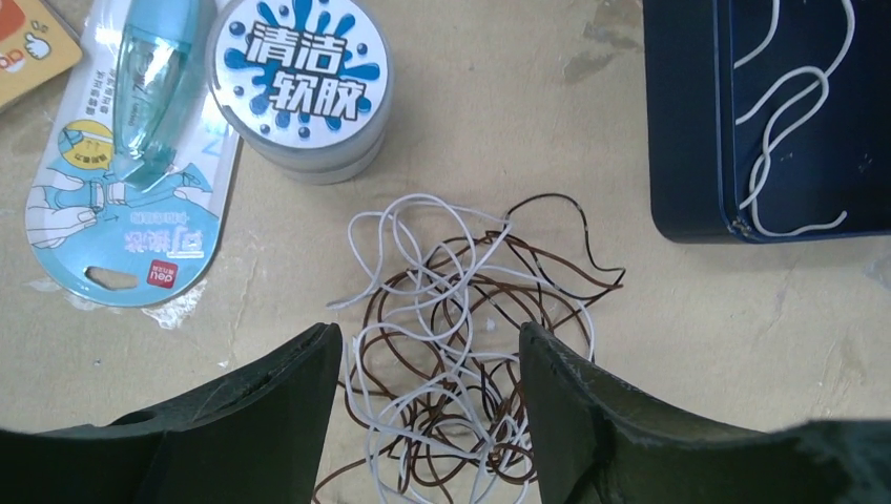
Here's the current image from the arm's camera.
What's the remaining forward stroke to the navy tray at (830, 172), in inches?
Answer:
Around 5.8 inches
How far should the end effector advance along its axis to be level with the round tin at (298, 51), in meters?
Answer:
Around 0.077 meters
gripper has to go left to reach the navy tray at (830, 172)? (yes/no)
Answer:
No
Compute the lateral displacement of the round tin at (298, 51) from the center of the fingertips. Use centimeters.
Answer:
Left 4.6 centimeters
